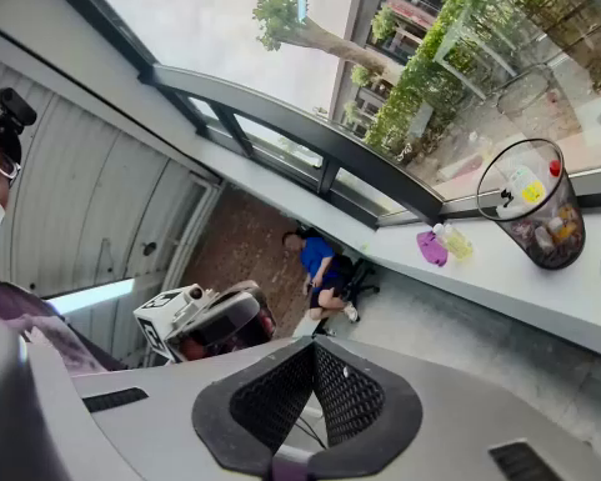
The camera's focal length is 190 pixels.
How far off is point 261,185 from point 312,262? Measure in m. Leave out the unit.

0.9

